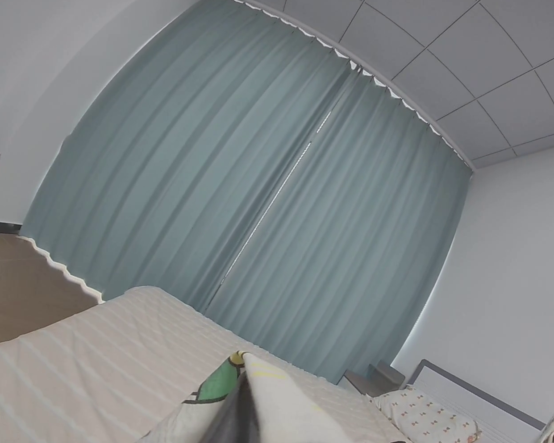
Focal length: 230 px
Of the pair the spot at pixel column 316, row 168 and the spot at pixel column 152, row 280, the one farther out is the spot at pixel column 316, row 168.
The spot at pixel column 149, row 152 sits 1.52 m from the camera.
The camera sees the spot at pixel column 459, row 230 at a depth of 1.96 m.
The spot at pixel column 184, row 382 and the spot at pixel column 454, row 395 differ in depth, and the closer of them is the spot at pixel column 184, row 382.
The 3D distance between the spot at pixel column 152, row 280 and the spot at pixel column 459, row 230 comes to 2.74 m.
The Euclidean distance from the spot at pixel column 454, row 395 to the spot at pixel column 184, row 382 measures 1.66 m.
